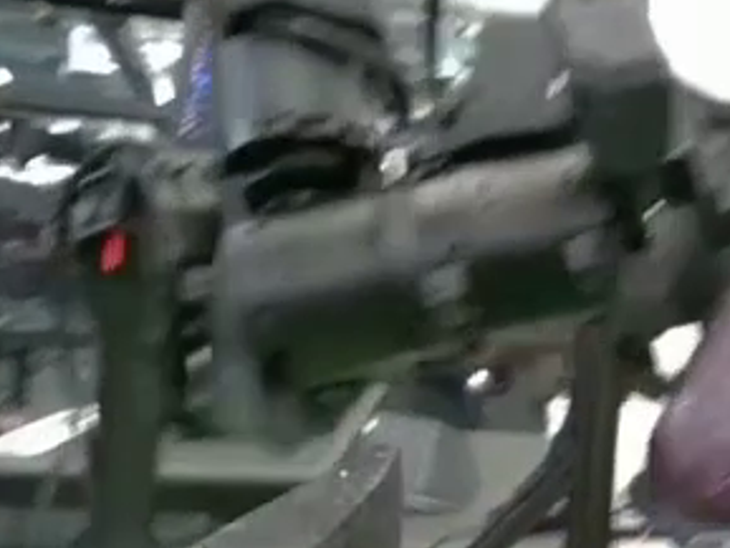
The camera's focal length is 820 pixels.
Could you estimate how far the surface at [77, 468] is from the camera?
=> 948 mm
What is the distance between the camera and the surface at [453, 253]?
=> 236 mm
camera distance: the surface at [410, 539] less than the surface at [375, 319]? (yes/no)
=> no
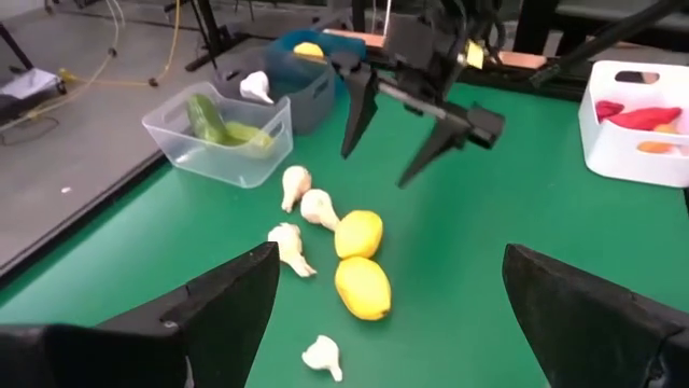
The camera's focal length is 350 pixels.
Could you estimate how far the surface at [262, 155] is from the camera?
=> 502 mm
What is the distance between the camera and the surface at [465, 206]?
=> 467 mm
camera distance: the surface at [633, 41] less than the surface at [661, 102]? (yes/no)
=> no
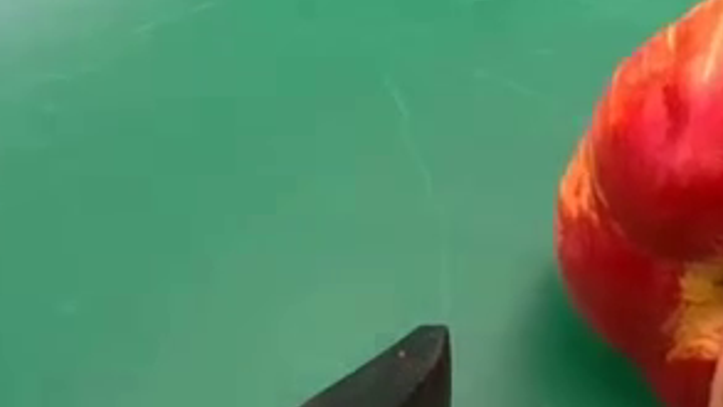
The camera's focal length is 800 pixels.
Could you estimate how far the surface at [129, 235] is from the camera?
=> 166 mm
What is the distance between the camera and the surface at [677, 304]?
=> 111 mm
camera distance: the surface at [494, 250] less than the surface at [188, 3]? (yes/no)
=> yes
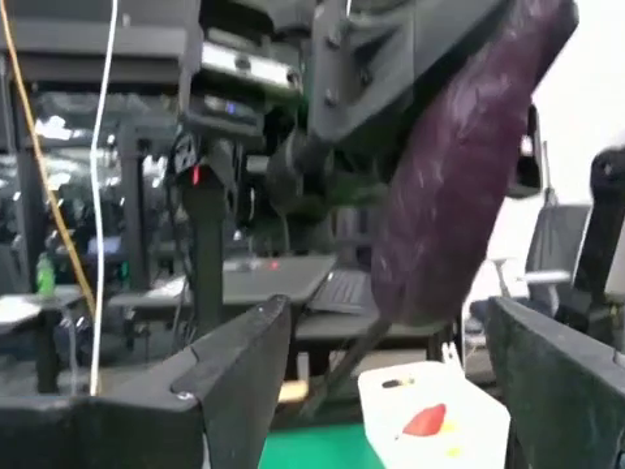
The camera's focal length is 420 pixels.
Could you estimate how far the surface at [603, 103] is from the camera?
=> 2704 mm
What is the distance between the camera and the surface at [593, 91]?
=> 2773 mm
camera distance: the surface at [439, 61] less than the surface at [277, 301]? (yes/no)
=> no
